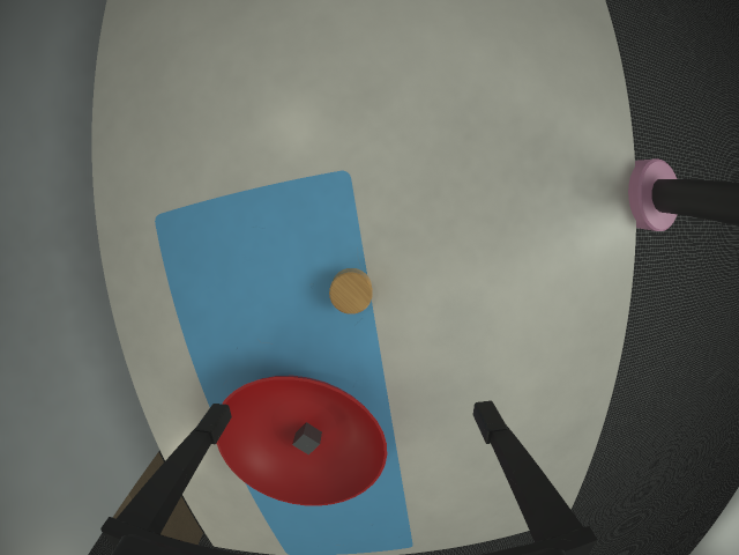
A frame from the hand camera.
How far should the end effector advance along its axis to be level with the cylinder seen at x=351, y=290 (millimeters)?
189 mm
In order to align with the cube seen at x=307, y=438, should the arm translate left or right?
Left
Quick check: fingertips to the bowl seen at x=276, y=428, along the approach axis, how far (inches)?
8.2 in
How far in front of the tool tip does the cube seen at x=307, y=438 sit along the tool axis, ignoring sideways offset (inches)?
7.3 in
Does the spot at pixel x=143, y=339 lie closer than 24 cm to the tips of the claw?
No
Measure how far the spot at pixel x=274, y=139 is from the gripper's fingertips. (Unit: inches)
10.6 in
